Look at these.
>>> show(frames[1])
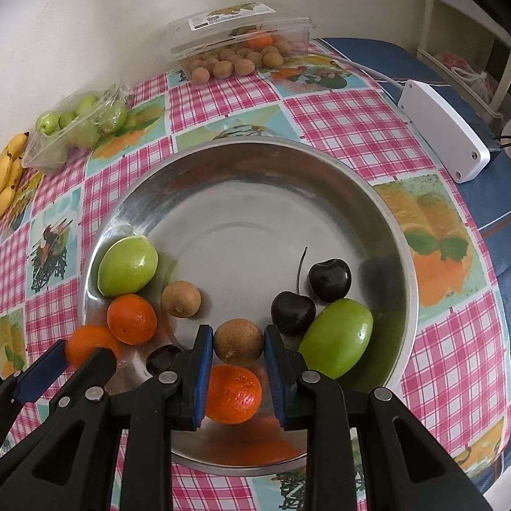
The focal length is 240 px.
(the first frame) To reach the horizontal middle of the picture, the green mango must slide left.
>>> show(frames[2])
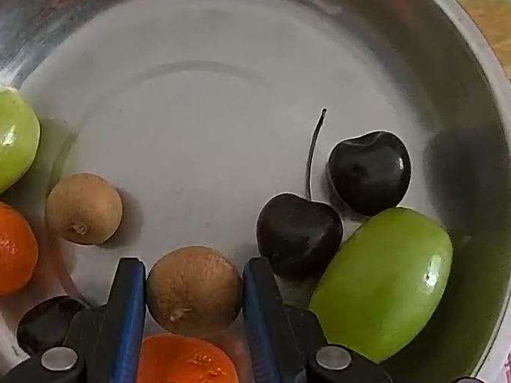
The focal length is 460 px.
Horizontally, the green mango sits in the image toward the right.
